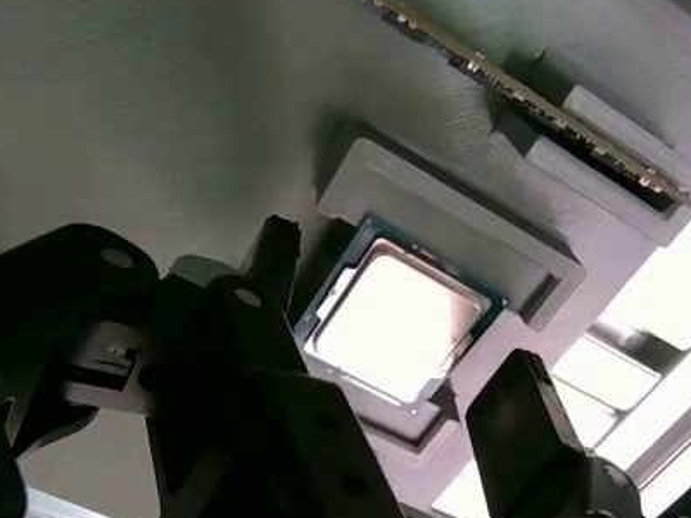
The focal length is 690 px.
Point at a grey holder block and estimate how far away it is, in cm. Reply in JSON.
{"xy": [377, 178], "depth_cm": 13.7}
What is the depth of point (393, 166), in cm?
13.6
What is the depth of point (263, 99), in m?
0.139
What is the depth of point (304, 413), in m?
0.089
